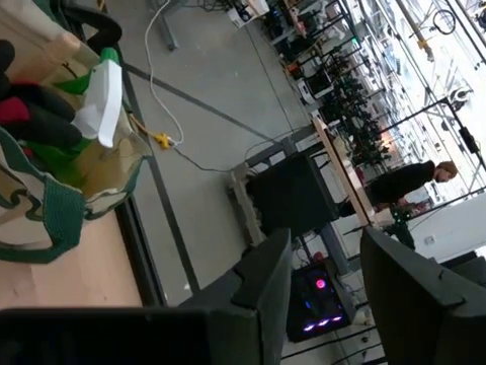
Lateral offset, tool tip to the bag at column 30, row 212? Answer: 20.2 centimeters to the left
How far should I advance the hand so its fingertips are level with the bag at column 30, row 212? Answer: 11.7 centimeters
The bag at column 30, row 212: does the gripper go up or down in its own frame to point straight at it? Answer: down
